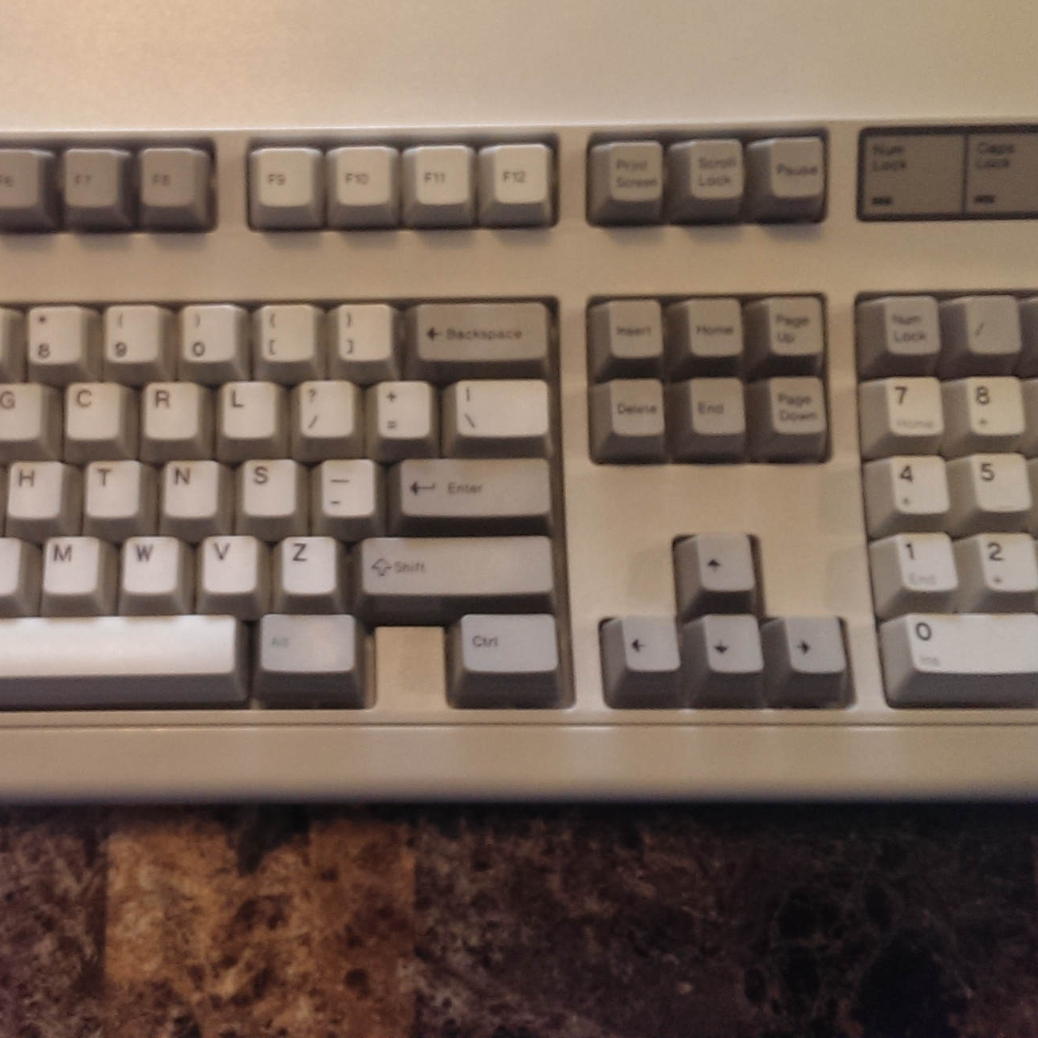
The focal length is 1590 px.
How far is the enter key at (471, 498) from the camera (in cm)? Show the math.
Edge pixels: (391, 497), (551, 497)
Real span ≈ 3.9 cm
Apparent span = 551 − 391 = 160 px
Depth = focal length × real span / apparent span = 1590 × 3.9 / 160 = 38.8 cm
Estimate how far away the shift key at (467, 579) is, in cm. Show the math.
Edge pixels: (358, 582), (554, 581)
Real span ≈ 4.8 cm
Apparent span = √((554 − 358)² + (582 − 581)²) = 196 px
Depth = focal length × real span / apparent span = 1590 × 4.8 / 196 = 38.9 cm
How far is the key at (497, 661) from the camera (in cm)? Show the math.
Edge pixels: (448, 664), (559, 664)
Real span ≈ 2.6 cm
Apparent span = 559 − 448 = 111 px
Depth = focal length × real span / apparent span = 1590 × 2.6 / 111 = 37.2 cm
